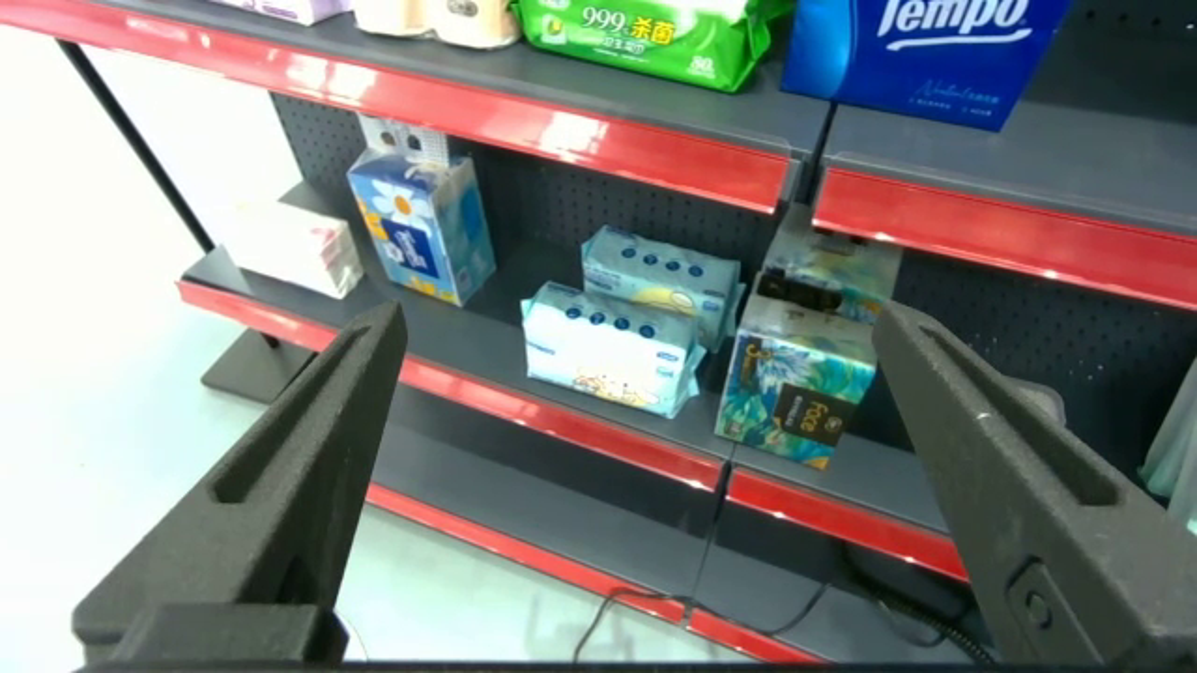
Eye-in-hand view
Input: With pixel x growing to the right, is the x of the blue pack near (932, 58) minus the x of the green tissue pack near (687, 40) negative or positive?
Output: positive
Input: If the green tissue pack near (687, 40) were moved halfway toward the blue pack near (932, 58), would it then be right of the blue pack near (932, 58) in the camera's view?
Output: no
